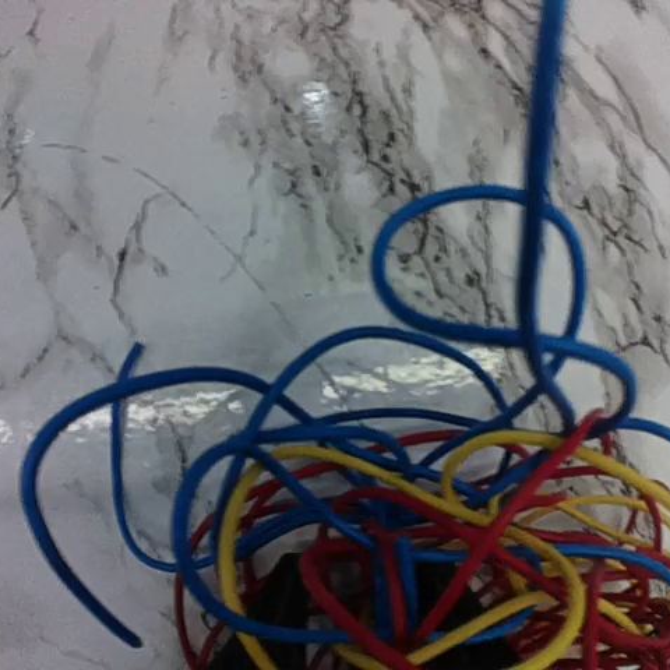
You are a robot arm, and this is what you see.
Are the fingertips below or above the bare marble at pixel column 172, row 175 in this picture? below
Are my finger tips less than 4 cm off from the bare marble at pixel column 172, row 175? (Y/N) N
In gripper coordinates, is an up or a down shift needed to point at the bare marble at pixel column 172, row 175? up
